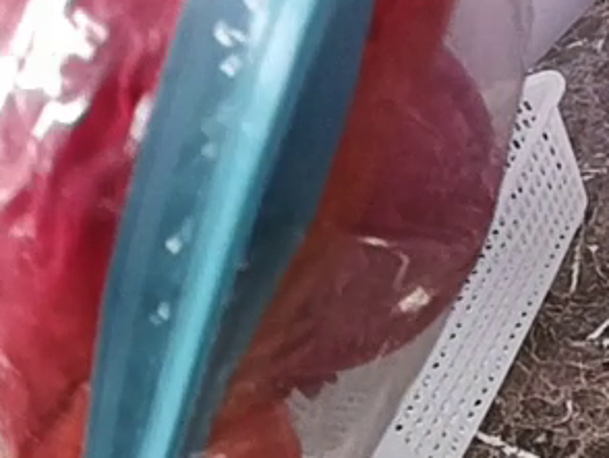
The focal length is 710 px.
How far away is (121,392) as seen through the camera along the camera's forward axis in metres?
0.07

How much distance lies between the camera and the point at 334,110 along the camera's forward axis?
58mm

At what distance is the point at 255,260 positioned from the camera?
0.06 meters

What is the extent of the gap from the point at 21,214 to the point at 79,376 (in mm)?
19

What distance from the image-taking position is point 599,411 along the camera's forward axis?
0.38 metres

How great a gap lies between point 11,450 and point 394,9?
70 mm

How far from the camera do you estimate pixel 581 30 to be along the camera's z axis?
2.591ft

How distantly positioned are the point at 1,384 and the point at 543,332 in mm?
450

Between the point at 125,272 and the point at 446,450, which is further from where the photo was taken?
the point at 446,450

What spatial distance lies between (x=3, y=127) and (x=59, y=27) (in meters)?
0.01

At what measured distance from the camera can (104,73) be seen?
5.8 centimetres

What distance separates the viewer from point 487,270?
0.43 metres

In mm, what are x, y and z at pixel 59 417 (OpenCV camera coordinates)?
(-28, 21, 76)

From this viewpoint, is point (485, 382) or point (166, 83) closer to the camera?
point (166, 83)

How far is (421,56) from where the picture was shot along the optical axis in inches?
2.47

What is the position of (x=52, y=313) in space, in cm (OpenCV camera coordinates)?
(-2.6, 0.8, 6.9)

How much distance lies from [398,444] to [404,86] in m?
0.35

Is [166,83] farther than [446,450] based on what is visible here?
No

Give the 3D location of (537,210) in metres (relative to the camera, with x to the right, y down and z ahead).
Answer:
(0.160, -0.014, 0.472)

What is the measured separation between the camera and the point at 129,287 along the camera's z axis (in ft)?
0.21

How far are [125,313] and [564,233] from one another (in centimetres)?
48.7
